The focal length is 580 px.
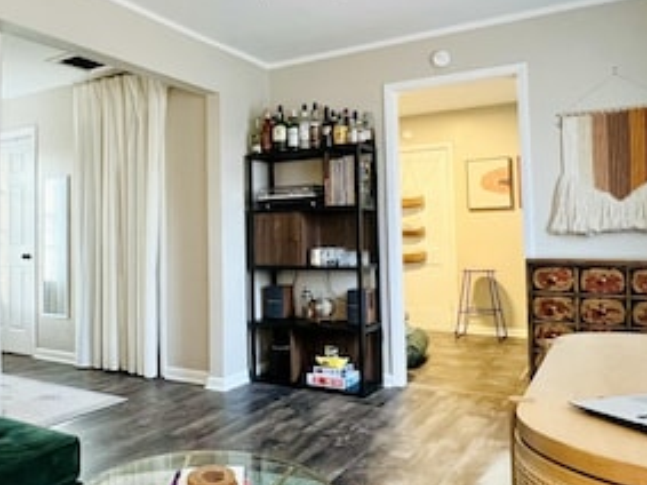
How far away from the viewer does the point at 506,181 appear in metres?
6.76

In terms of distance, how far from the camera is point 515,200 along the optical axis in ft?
22.1

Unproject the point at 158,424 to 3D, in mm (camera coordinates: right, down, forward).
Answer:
(-1047, 1114, 3522)

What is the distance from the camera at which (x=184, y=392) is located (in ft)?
14.1

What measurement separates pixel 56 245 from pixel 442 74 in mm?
3749

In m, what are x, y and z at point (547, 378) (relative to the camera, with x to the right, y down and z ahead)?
(0.47, 0.29, 1.41)

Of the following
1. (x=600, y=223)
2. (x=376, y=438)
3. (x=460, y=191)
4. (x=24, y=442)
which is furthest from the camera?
(x=460, y=191)

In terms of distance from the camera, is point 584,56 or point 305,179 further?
point 305,179

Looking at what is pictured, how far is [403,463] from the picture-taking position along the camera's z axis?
3.06 m

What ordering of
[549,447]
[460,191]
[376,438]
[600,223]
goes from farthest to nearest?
[460,191], [600,223], [376,438], [549,447]

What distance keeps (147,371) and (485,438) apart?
8.53ft

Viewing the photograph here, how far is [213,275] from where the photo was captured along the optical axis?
176 inches

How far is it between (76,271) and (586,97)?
4224mm

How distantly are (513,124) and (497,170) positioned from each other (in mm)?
514

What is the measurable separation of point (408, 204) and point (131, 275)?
144 inches

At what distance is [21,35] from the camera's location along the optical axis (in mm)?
2946

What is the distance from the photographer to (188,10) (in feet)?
12.0

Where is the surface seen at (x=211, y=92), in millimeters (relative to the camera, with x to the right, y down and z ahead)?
(-899, -1172, 4341)

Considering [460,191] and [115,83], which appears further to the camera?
[460,191]

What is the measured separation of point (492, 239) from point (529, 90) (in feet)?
9.44

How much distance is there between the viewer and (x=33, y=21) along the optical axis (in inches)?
111

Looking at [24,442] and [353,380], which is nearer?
[24,442]

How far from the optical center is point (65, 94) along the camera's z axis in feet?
16.9
